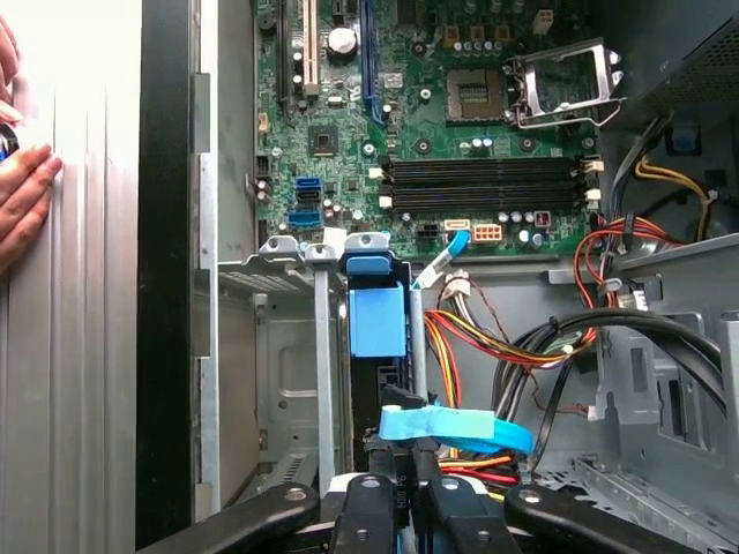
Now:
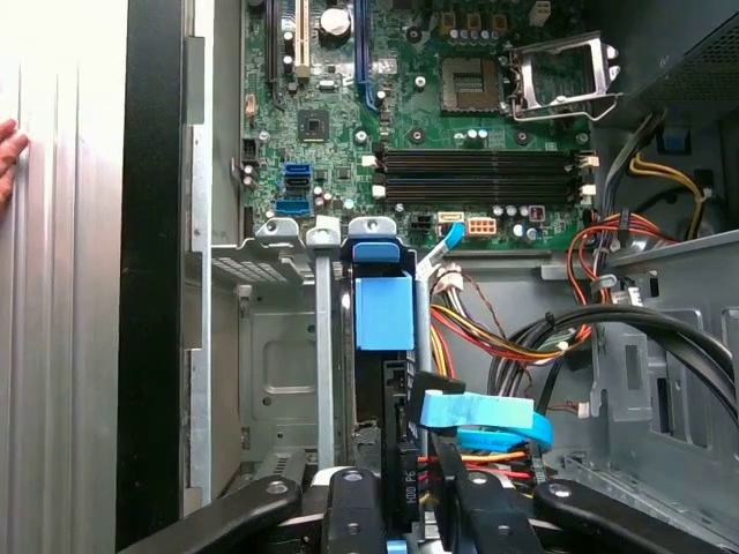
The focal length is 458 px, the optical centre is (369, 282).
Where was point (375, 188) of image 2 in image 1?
[382, 199]
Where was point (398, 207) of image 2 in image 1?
[405, 216]
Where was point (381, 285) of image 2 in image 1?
[374, 296]
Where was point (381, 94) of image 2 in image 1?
[387, 107]
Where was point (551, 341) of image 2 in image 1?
[556, 344]
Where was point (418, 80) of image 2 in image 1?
[423, 92]
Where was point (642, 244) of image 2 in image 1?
[652, 246]
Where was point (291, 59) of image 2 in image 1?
[301, 78]
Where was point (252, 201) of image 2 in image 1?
[266, 214]
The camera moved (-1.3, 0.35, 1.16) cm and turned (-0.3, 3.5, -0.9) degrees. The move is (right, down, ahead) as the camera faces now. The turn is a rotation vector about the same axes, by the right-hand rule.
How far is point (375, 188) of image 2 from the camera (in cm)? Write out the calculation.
Match in image 1: (382, 199)
Lens distortion: small
Corrected for the turn = (382, 199) rotated by (0.3, -3.5, 0.9) degrees = (355, 197)
Parallax in x = 355 - 375 = -20 px
Pixels from centre = 355 - 369 = -14 px
Depth = (focal length * move right - pixels from centre * move ahead) / parallax = (458 * (-1.3) - (-14) * 1.16) / (-20) = (-595.4 - (-16.24)) / (-20) = -579.16 / (-20) = 29.0 cm
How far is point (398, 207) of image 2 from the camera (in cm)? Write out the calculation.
Match in image 1: (405, 216)
Lens distortion: small
Corrected for the turn = (405, 216) rotated by (0.3, -3.5, 0.9) degrees = (378, 214)
Parallax in x = 378 - 398 = -20 px
Pixels from centre = 378 - 369 = 9 px
Depth = (focal length * move right - pixels from centre * move ahead) / parallax = (458 * (-1.3) - 9 * 1.16) / (-20) = (-595.4 - 10.44) / (-20) = -605.84 / (-20) = 30.3 cm
